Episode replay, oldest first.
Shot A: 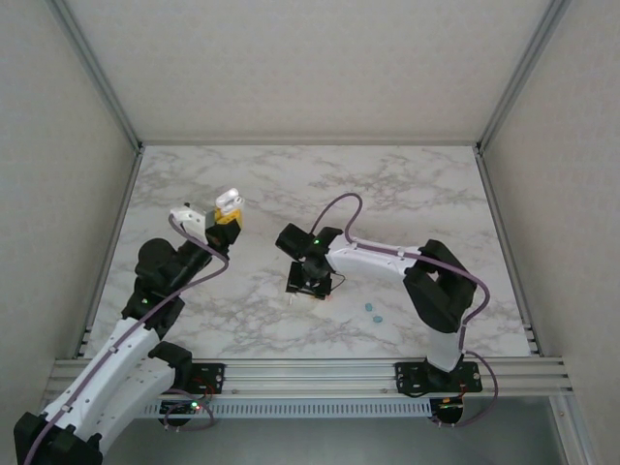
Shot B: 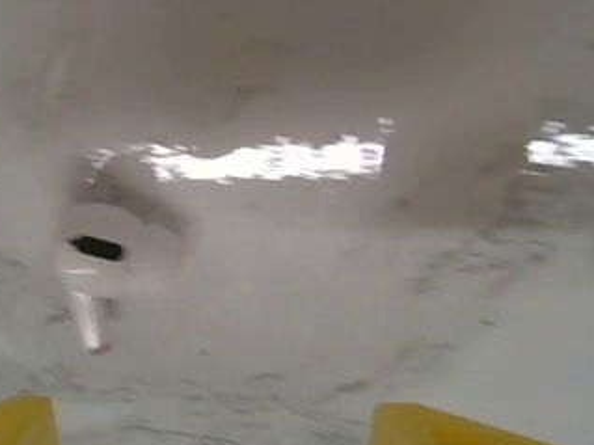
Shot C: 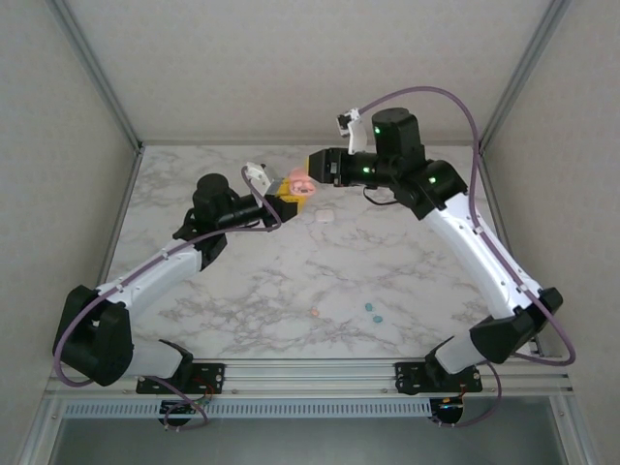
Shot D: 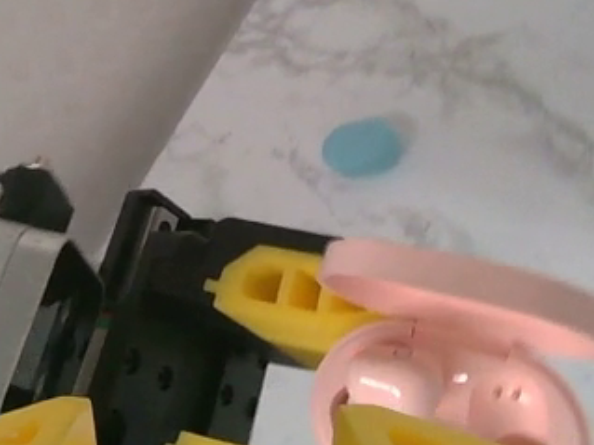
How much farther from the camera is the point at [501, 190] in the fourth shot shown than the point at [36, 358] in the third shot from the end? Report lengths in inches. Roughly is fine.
15 in
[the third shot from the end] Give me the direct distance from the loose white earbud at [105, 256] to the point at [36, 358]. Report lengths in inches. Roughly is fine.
2 in
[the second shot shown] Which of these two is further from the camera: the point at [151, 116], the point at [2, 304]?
the point at [2, 304]
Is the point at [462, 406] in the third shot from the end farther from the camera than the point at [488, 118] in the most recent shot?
no
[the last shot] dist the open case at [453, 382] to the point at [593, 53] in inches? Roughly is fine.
17 in
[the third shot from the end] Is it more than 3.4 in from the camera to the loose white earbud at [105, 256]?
yes
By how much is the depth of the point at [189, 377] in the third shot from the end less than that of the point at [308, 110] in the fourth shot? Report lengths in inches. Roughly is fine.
20 in
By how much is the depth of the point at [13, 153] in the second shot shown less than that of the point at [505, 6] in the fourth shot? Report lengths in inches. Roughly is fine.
18 in
